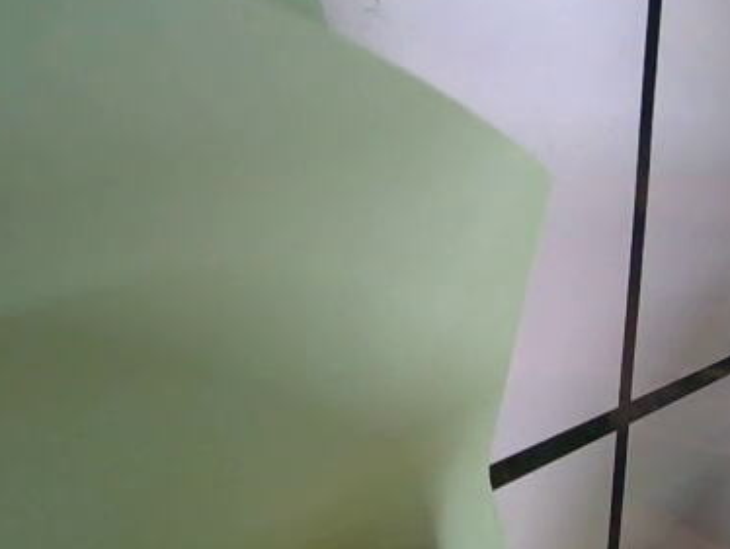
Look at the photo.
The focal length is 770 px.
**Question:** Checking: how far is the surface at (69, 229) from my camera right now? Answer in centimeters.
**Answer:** around 5.8cm

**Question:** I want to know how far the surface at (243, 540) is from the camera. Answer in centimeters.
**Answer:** around 7.2cm

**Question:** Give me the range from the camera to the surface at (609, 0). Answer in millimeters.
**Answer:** around 104mm

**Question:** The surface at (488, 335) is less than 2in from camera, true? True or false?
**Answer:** false

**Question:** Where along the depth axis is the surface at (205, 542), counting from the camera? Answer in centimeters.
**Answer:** around 6.9cm

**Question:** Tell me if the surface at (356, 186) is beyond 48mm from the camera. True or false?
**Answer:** true

